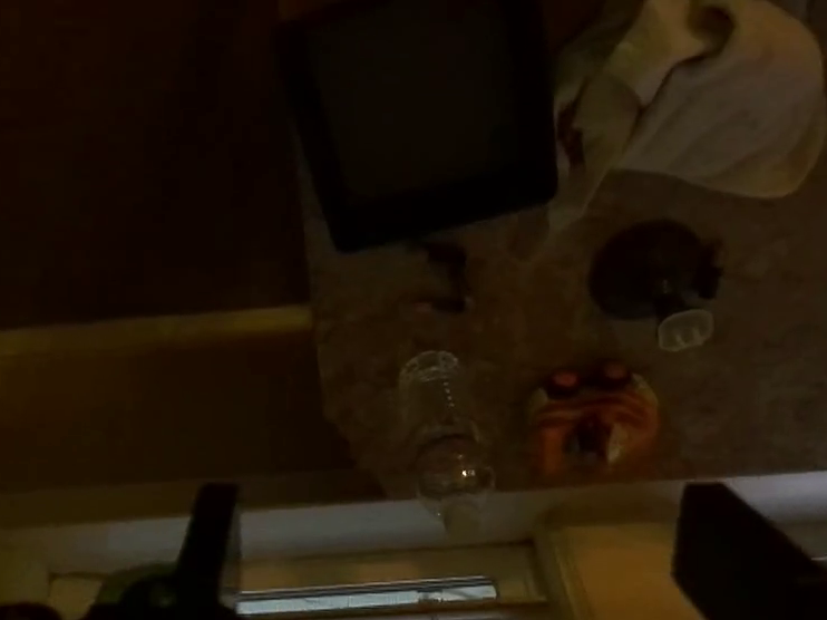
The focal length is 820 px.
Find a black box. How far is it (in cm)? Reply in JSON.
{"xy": [422, 112], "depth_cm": 60.5}
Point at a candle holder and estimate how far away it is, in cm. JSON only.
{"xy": [644, 271], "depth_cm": 67.7}
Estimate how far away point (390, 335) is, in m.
0.734
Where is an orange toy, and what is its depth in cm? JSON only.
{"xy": [594, 426], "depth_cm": 72.9}
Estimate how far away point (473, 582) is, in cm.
92.8
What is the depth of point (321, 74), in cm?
58.9
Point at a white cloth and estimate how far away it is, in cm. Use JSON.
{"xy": [738, 107], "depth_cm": 57.2}
